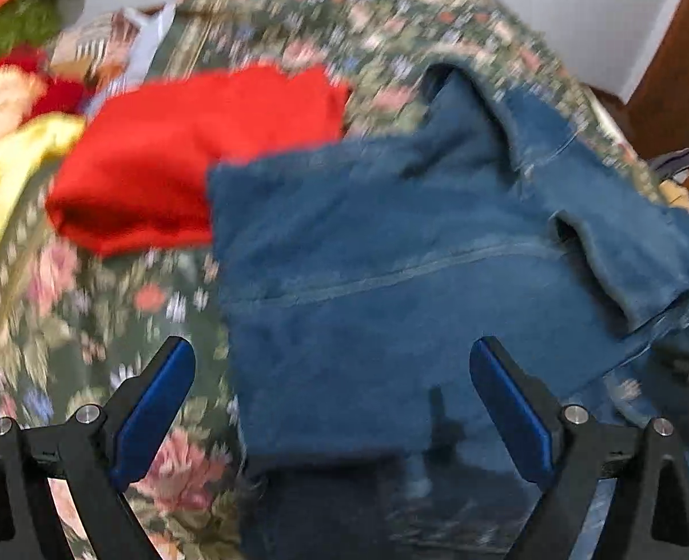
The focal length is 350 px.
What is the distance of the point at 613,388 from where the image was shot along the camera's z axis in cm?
15.4

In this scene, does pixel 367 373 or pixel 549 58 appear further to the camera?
pixel 549 58

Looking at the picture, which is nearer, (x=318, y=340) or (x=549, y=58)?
(x=318, y=340)

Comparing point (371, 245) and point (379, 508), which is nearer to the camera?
point (379, 508)

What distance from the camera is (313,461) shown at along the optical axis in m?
0.152

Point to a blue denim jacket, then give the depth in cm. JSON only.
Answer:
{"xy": [389, 264], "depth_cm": 20.6}

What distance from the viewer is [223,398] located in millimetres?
194

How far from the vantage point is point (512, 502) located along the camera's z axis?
0.117 meters

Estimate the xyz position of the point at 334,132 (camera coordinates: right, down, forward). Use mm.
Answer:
(-8, -117, 264)

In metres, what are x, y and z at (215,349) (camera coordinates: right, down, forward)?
(-0.079, 0.044, 0.205)

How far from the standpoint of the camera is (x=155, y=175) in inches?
7.88

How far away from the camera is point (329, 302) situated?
0.633 feet

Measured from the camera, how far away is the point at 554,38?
1213mm

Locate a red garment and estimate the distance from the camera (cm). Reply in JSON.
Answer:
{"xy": [194, 154], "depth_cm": 20.9}

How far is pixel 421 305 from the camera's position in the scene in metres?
0.188

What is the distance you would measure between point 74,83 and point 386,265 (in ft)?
1.645

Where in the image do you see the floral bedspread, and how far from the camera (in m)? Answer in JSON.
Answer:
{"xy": [113, 308], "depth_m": 0.196}

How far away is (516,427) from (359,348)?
4.20 inches

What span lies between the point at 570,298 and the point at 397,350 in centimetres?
11.7

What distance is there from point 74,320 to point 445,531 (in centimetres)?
23.2
